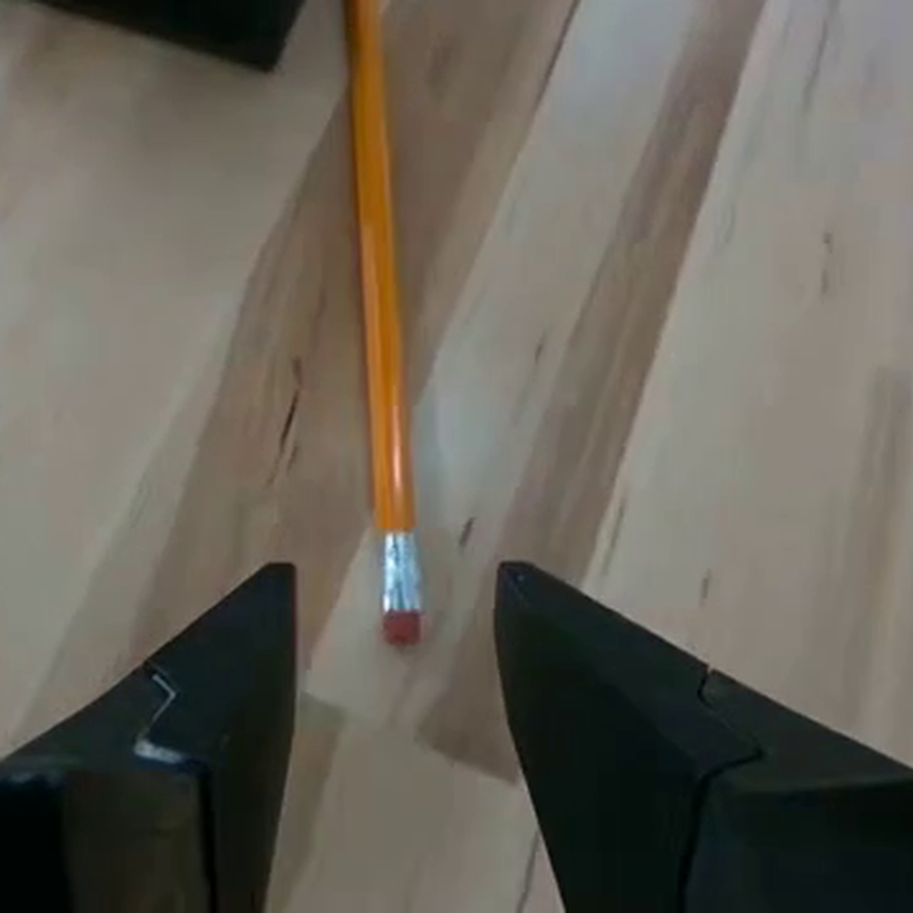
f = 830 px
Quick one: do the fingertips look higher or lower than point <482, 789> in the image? higher
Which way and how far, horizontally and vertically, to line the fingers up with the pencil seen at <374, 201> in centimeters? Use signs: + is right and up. -0.2, 4.8
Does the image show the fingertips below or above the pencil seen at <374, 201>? below
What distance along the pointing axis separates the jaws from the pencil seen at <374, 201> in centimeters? 9.4
